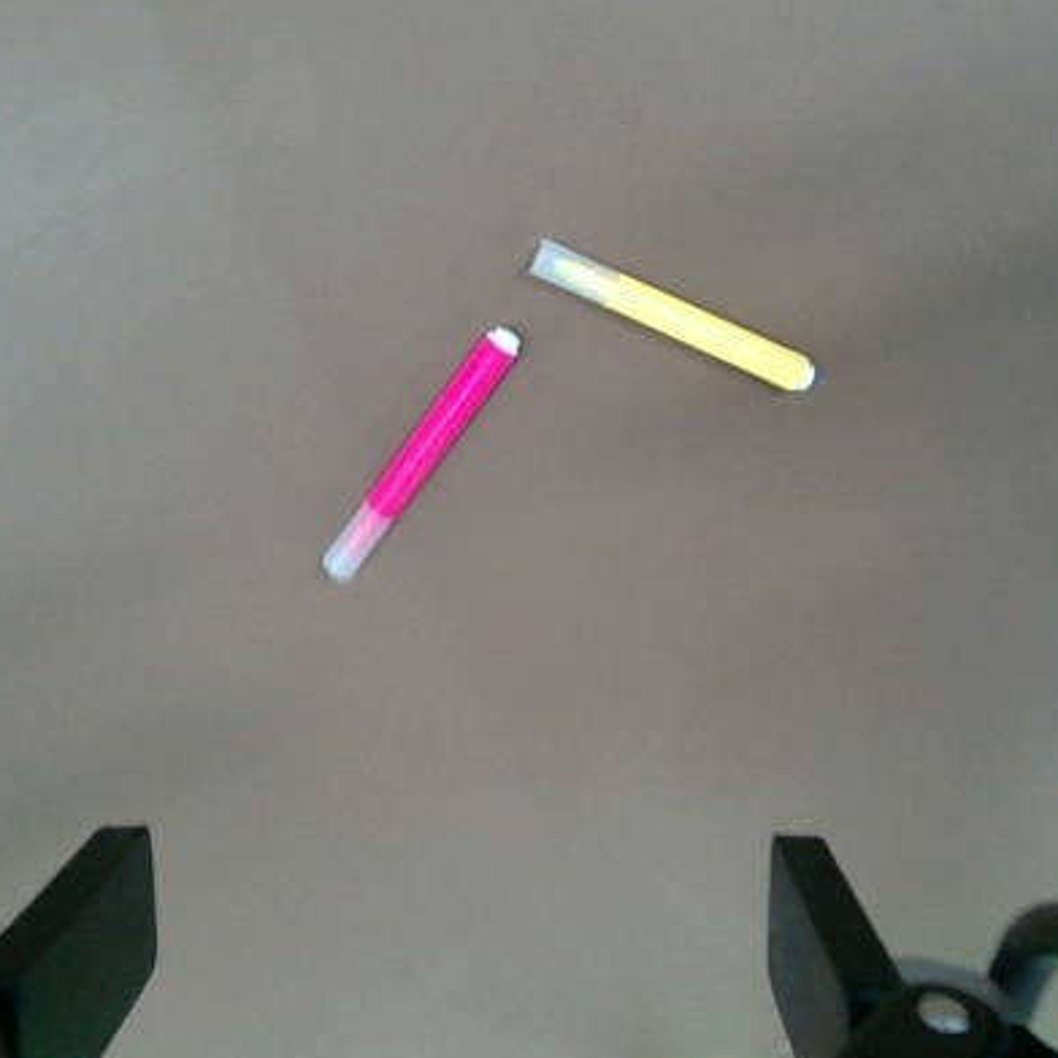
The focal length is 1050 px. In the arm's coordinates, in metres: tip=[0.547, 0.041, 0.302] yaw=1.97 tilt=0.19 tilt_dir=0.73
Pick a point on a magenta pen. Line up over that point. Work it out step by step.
Magenta pen: pixel (493, 355)
Going straight down, the gripper lands at: (463, 409)
Error right in the image ≈ 0.013 m
Error up in the image ≈ 0.024 m
Image right, in the arm's axes = (cos(yaw), sin(yaw)) = (cos(1.97), sin(1.97)) = (-0.389, 0.921)
Image up, in the arm's axes = (-sin(yaw), cos(yaw)) = (-0.921, -0.389)
Move = error right × image right + error up × image up = 0.013 × (-0.389, 0.921) + 0.024 × (-0.921, -0.389) = (-0.027, 0.003) m
New position = tip + move = (0.547, 0.041) + (-0.027, 0.003) = (0.520, 0.044) m
Length of the move = √((-0.027)² + 0.003²) = 0.027 m
Lined up to begin with (within 0.02 m)? 0.027 ≥ 0.02, so no
